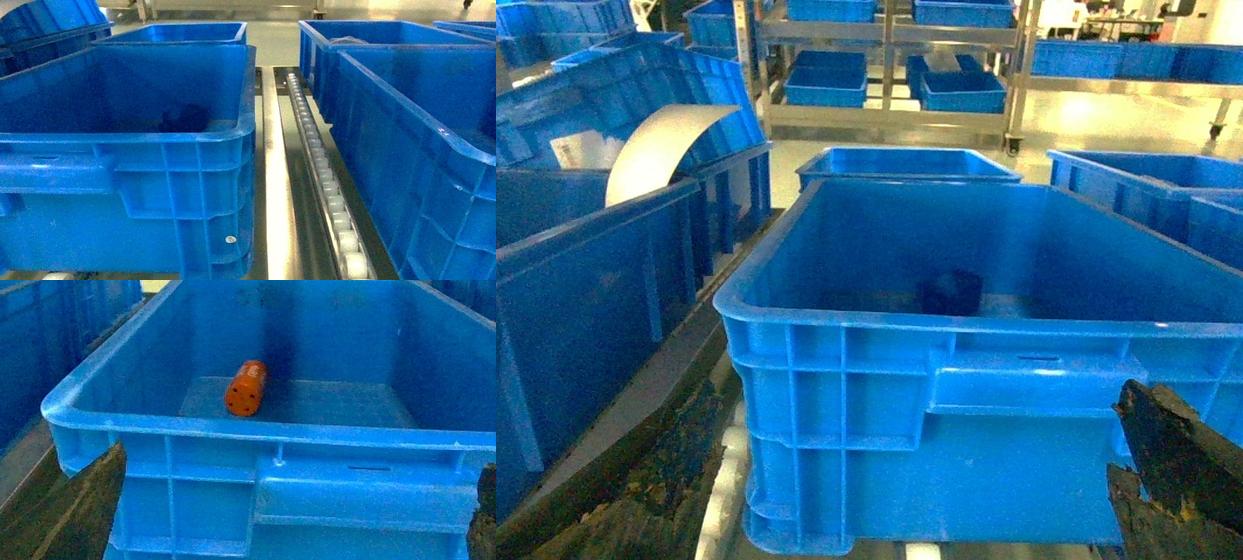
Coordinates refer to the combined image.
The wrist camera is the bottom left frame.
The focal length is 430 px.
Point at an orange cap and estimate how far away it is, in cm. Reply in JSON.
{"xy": [247, 388], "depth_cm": 51.6}
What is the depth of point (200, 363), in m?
0.61
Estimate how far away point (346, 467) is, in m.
0.19
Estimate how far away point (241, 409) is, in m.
0.53
